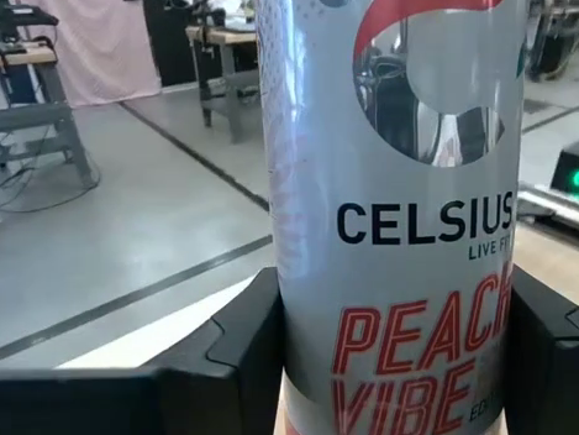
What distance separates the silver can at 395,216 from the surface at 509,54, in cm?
approximately 3.4 cm

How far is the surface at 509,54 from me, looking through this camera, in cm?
approximately 6.5 cm

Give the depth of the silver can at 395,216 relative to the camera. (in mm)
approximately 69 mm

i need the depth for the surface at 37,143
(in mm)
approximately 2852 mm

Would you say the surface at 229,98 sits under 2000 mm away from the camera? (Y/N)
N

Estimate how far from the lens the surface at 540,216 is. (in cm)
approximately 54.8 cm

